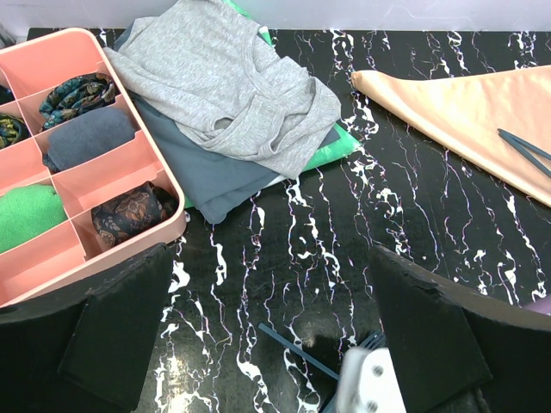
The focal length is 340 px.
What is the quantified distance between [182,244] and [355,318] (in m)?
0.24

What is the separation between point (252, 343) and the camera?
0.39 metres

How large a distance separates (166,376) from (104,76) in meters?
0.38

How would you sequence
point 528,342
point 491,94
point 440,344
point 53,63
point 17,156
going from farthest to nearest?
point 491,94 → point 53,63 → point 17,156 → point 440,344 → point 528,342

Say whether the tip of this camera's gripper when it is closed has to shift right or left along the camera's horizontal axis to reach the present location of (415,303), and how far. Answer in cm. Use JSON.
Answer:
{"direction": "right", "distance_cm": 4.5}

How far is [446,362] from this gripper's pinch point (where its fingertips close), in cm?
8.1

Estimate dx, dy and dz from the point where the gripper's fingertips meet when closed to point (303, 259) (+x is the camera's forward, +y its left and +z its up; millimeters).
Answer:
(286, -36, -45)

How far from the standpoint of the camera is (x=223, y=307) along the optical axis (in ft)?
1.33

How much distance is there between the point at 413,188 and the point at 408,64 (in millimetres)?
235

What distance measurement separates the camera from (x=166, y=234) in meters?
0.38

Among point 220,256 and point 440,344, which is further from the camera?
point 220,256

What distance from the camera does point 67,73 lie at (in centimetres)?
46.5

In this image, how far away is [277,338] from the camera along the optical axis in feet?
1.30

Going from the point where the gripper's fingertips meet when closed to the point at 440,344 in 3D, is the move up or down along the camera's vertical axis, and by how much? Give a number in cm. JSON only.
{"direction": "down", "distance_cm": 1.7}

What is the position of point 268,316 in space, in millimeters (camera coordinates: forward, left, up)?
(407, 10, -129)

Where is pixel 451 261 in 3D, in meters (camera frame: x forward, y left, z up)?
(0.452, -0.237, -0.070)

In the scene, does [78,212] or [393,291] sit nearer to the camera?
[393,291]

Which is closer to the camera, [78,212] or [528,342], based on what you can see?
[528,342]

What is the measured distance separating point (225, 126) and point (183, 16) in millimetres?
192

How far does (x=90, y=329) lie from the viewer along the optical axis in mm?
81

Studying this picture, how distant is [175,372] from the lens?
1.233 ft

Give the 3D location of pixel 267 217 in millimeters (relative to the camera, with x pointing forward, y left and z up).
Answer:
(451, 13, -10)

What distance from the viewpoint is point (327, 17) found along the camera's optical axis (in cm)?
56.3

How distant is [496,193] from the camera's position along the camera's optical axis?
49.5 cm

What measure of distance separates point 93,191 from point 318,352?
1.143 ft

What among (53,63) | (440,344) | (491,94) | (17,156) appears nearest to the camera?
(440,344)

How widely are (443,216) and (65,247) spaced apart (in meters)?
0.50
